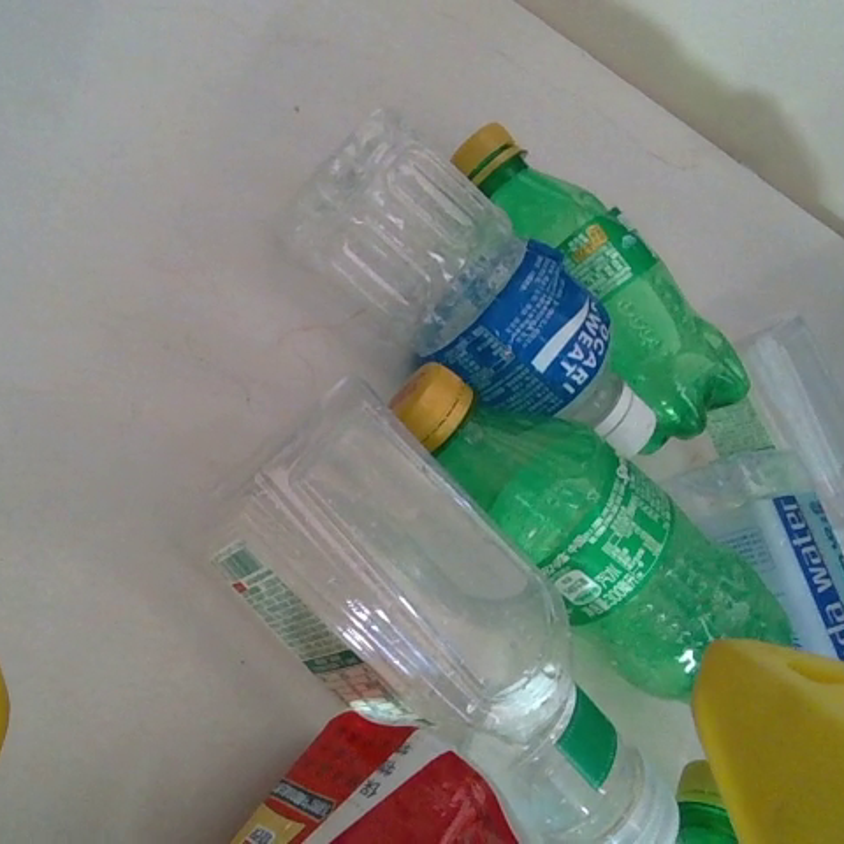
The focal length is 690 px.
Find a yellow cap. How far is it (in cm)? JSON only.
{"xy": [431, 403], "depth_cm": 21.9}
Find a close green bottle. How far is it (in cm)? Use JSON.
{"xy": [649, 589], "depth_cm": 21.9}
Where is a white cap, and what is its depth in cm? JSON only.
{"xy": [626, 426], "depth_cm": 26.5}
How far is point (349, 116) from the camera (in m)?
0.323
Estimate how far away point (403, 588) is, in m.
0.171
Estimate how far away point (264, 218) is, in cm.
27.2
